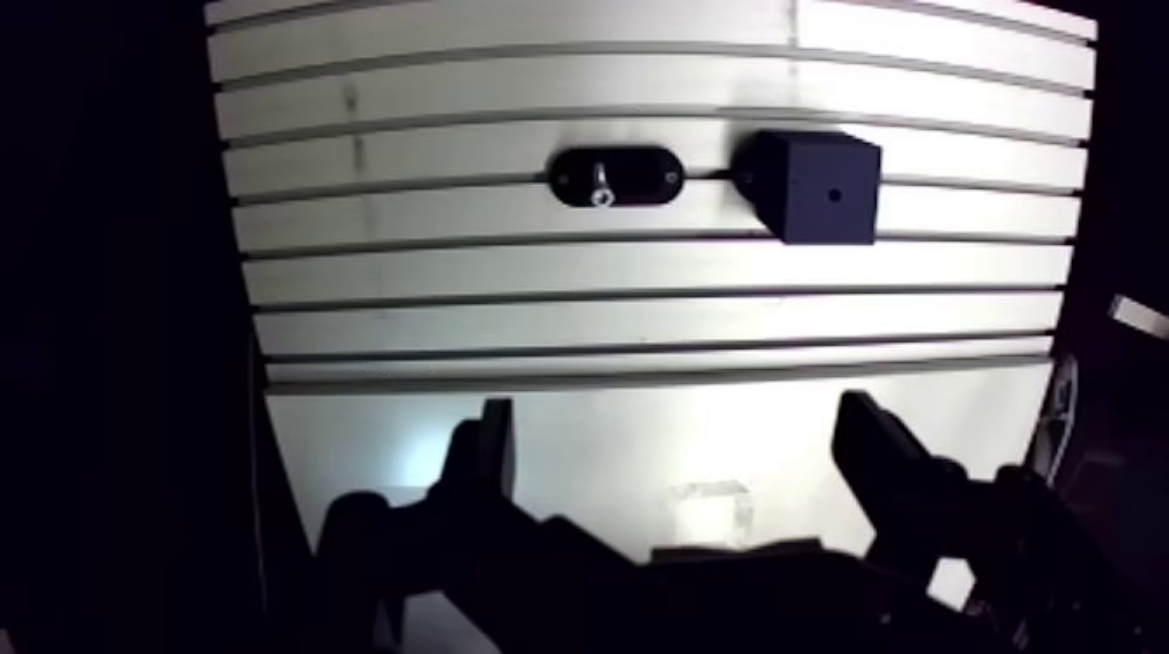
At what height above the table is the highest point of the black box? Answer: roughly 7.1 centimetres
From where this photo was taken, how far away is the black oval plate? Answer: roughly 49.4 centimetres
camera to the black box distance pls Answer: roughly 44.0 centimetres
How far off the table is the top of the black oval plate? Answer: roughly 2.1 centimetres
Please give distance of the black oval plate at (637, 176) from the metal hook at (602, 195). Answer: roughly 4.2 centimetres
